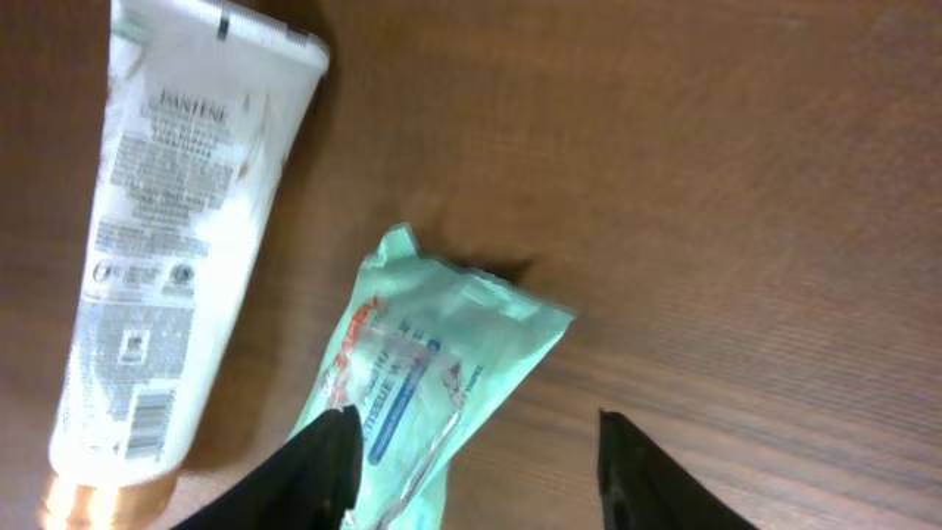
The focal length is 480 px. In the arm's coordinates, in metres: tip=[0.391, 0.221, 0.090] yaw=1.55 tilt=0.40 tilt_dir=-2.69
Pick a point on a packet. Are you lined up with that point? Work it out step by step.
Packet: pixel (443, 337)
Where the gripper would land: (501, 361)
Offset right in the image ≈ -0.021 m
Offset up in the image ≈ 0.006 m
Image right, in the arm's axes = (cos(yaw), sin(yaw)) = (cos(1.55), sin(1.55)) = (0.021, 1.000)
Image up, in the arm's axes = (-sin(yaw), cos(yaw)) = (-1.000, 0.021)
Move = offset right × image right + offset up × image up = -0.021 × (0.021, 1.000) + 0.006 × (-1.000, 0.021) = (-0.006, -0.021) m
Target = tip + move = (0.391, 0.221) + (-0.006, -0.021) = (0.385, 0.200) m
Length of the move = √((-0.006)² + (-0.021)²) = 0.022 m
Lined up (within 0.02 m)? 0.022 ≥ 0.02, so no
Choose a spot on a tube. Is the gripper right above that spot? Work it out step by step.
Tube: pixel (214, 72)
Where the gripper would land: (501, 361)
Offset right in the image ≈ -0.109 m
Offset up in the image ≈ 0.099 m
Image right, in the arm's axes = (cos(yaw), sin(yaw)) = (cos(1.55), sin(1.55)) = (0.021, 1.000)
Image up, in the arm's axes = (-sin(yaw), cos(yaw)) = (-1.000, 0.021)
Move = offset right × image right + offset up × image up = -0.109 × (0.021, 1.000) + 0.099 × (-1.000, 0.021) = (-0.101, -0.107) m
Target = tip + move = (0.391, 0.221) + (-0.101, -0.107) = (0.290, 0.114) m
Length of the move = √((-0.101)² + (-0.107)²) = 0.147 m
Lined up (within 0.02 m)? 0.147 ≥ 0.02, so no
